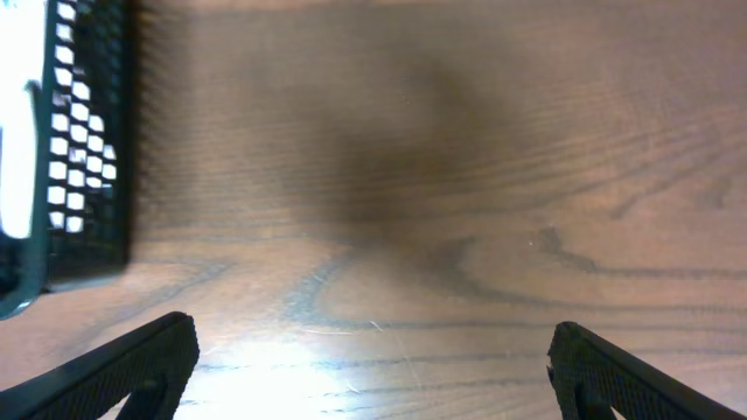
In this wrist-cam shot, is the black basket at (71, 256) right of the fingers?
No
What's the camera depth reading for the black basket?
Approximately 20.7 centimeters
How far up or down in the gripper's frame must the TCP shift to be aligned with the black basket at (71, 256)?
3.9 centimeters down
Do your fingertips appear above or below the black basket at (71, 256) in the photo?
Below
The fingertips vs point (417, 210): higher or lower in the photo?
Lower
